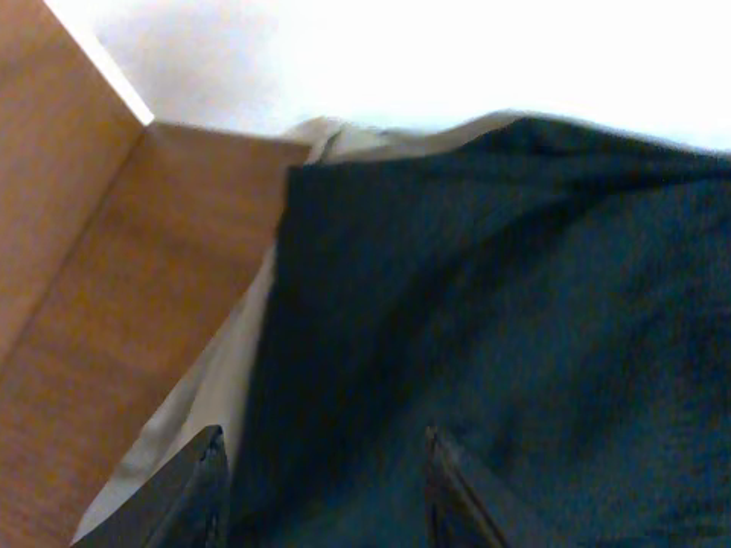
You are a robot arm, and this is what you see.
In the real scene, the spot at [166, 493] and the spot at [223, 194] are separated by 249 millimetres, point to point.
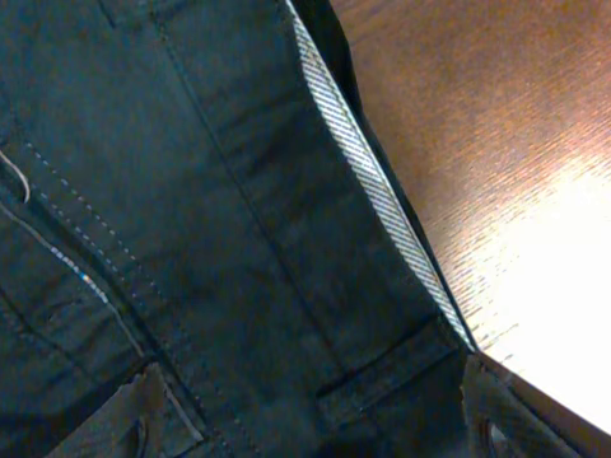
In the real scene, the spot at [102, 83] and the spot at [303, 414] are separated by 159 millimetres, point to point.
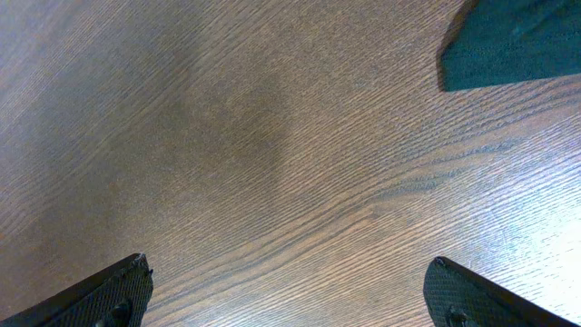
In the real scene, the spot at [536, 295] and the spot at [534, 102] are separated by 122 millimetres, point to point.
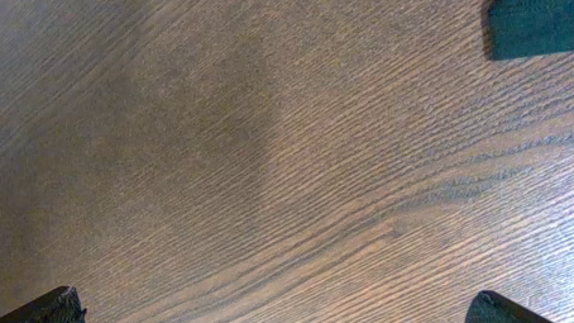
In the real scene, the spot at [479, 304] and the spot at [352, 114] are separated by 140 millimetres, point to point.
